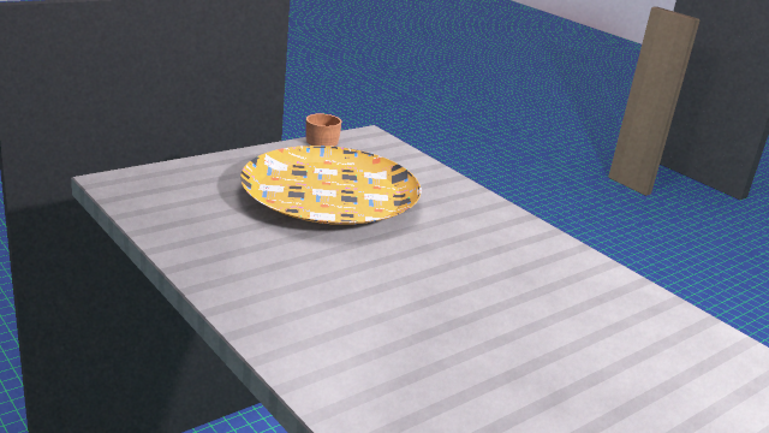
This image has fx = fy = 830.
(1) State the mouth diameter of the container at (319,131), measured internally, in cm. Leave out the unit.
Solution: 5.3
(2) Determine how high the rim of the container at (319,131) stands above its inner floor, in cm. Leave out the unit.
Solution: 3.5
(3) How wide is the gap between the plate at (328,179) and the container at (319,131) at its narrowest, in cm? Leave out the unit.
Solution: 4.3
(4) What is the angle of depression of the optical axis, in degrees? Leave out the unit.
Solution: 27
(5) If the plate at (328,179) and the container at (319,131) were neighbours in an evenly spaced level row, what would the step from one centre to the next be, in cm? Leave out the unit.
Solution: 20.0
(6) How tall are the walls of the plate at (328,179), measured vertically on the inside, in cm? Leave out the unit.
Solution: 1.7
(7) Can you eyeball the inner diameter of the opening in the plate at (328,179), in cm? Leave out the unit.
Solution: 25.3
